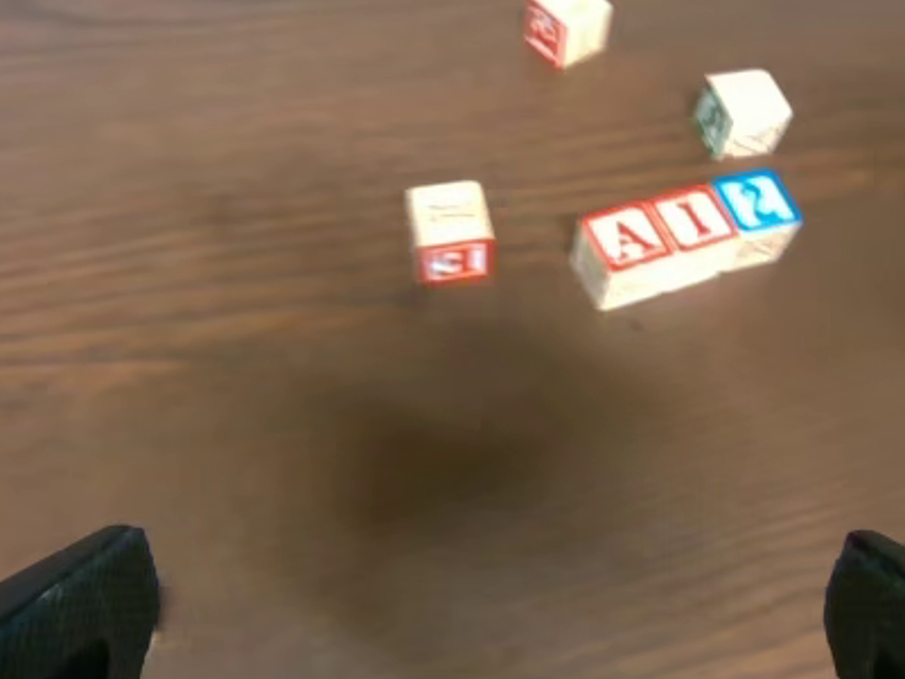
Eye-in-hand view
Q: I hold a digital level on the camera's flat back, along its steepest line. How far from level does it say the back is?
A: 28 degrees
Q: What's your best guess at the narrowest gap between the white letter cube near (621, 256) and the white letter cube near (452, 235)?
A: 3.4 centimeters
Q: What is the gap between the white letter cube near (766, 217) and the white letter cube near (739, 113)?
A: 3.0 centimeters
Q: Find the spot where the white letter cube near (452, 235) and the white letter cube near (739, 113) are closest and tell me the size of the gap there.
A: 12.5 centimeters
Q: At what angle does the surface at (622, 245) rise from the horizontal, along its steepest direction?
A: 1 degree
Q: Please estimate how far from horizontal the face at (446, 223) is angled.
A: 1 degree
